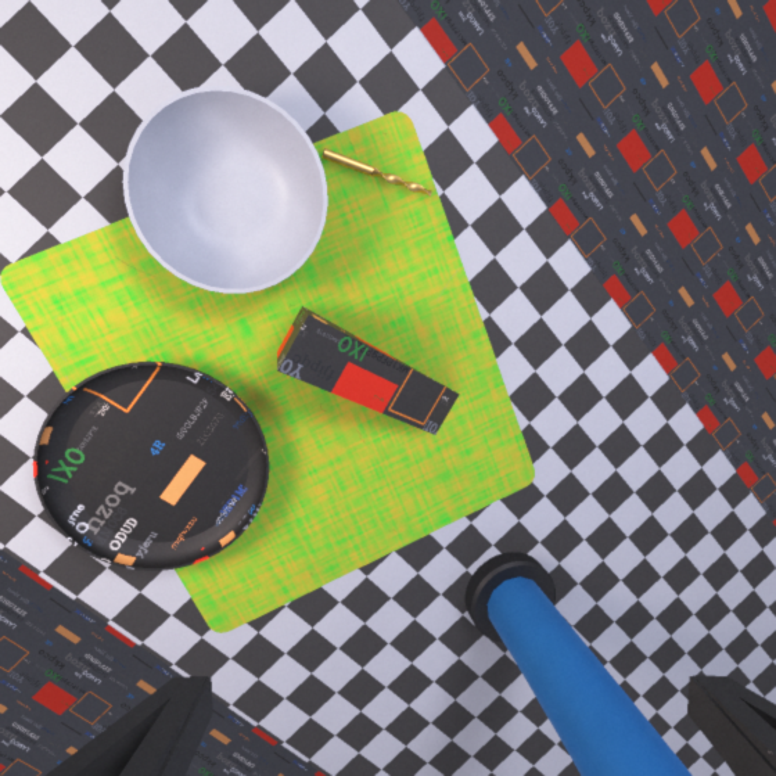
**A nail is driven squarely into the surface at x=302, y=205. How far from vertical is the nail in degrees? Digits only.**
51

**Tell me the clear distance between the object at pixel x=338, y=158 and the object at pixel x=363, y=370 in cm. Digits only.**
11.5

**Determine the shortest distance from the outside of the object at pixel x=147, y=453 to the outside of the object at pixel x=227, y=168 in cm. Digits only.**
6.8

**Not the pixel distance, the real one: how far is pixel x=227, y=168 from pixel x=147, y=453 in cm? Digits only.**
23.6

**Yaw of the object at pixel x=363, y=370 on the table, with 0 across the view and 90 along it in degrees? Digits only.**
30

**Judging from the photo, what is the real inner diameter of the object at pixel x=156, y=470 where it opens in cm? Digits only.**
17.2

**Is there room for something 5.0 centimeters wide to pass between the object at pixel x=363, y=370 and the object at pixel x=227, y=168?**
no

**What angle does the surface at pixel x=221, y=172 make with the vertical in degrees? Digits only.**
90

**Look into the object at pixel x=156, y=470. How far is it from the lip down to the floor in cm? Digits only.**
1.6

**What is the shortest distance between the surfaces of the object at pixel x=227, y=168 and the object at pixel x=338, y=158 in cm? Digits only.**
2.6

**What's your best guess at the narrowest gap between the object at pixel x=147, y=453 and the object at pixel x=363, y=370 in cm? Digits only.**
4.5

